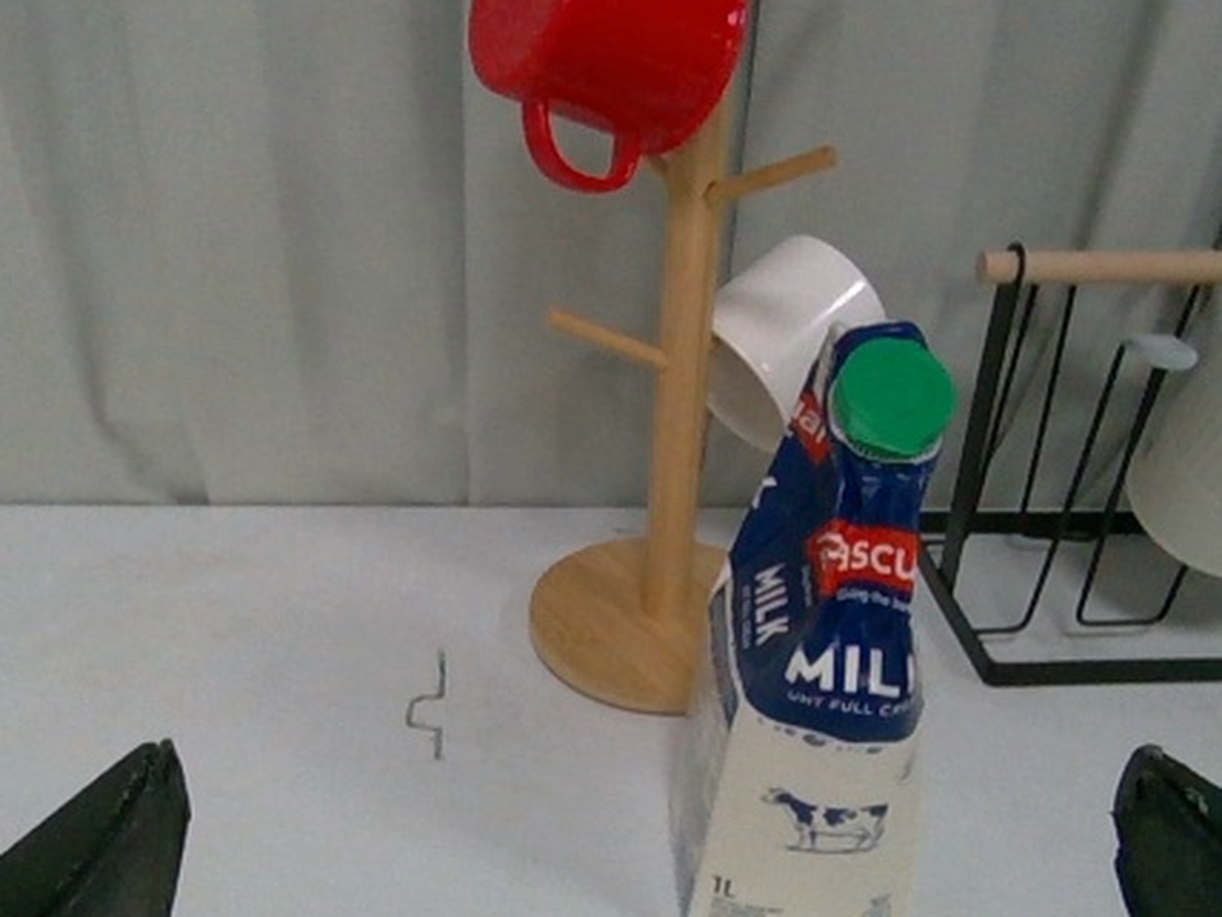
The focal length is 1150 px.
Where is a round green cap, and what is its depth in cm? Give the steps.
Location: (897, 395)
Opposite edges: (835, 397), (955, 397)
Size in pixels = 955 − 835 = 120 px
Physical size ≈ 3.0 cm
Distance from the camera = focal length × physical size / size in pixels = 1150 × 3.0 / 120 = 28.8 cm
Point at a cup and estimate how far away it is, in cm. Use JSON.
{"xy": [603, 12], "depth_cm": 35.2}
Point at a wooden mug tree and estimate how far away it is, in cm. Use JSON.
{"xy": [618, 609], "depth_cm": 53.8}
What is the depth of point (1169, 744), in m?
0.483
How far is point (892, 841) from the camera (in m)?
0.352
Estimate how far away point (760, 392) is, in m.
0.476
